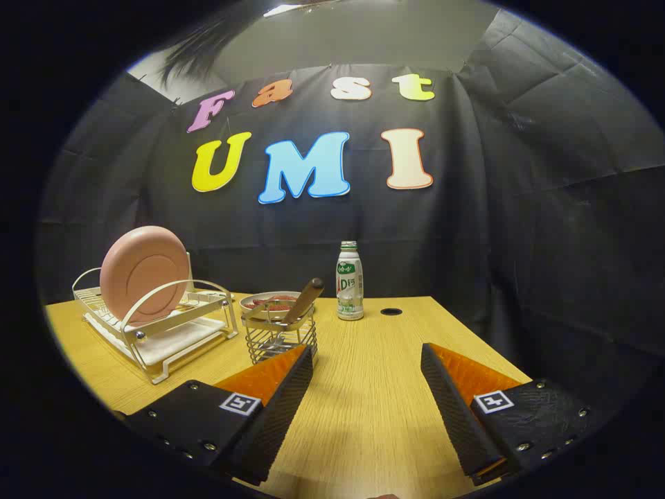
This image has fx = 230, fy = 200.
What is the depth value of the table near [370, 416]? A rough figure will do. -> 16 cm
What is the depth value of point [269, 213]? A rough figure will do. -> 81 cm
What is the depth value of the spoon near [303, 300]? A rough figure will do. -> 21 cm
